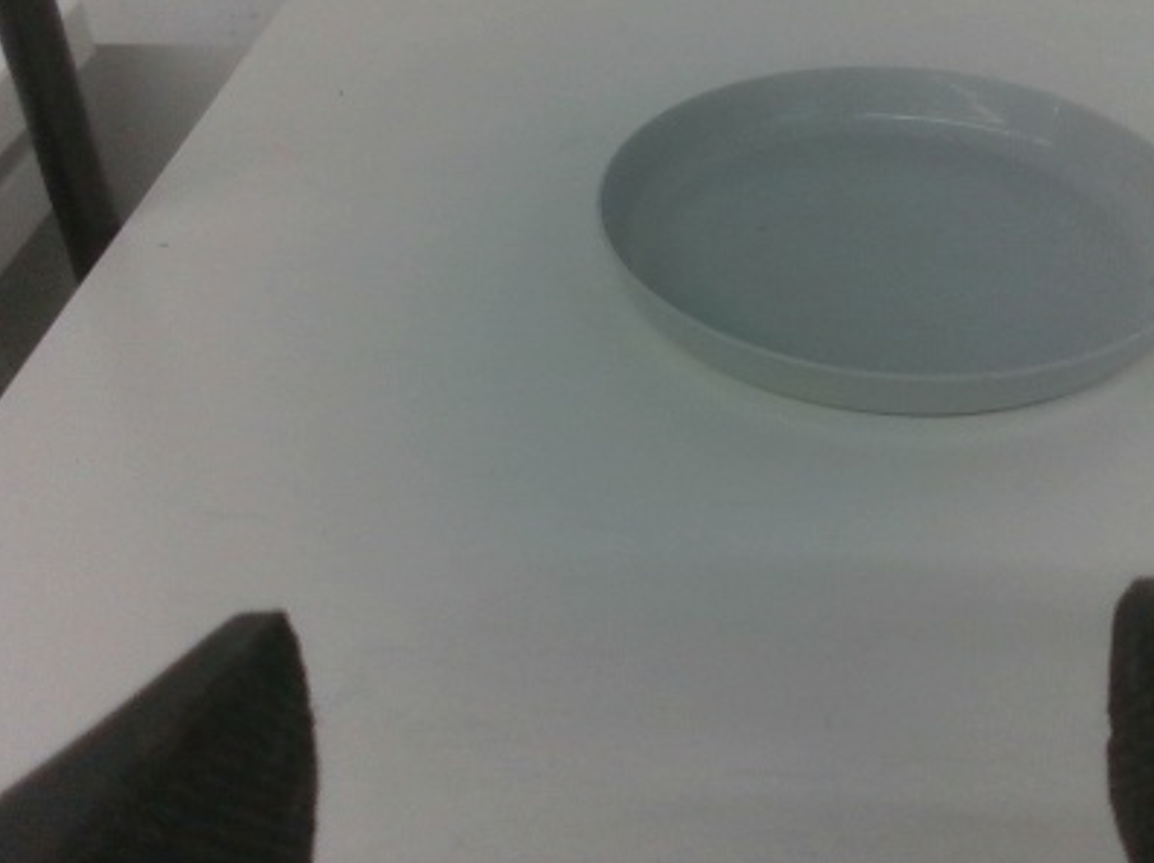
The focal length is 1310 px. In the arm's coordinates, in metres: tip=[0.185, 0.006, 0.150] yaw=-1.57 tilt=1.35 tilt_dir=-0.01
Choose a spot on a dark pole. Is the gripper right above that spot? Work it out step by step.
Dark pole: at (62, 161)
Spot straight below the gripper: below the picture
Gap right in the picture ≈ -0.199 m
Gap up in the picture ≈ 0.309 m
Picture right, in the arm's axes = (cos(yaw), sin(yaw)) = (cos(-1.57), sin(-1.57)) = (0.001, -1.000)
Picture up, in the arm's axes = (-sin(yaw), cos(yaw)) = (1.000, 0.001)
Move = gap right × picture right + gap up × picture up = -0.199 × (0.001, -1.000) + 0.309 × (1.000, 0.001) = (0.309, 0.199) m
Goal = tip + move = (0.185, 0.006) + (0.309, 0.199) = (0.494, 0.205) m
Distance to move = √(0.309² + 0.199²) = 0.368 m
Lined up (within 0.02 m)? 0.368 ≥ 0.02, so no
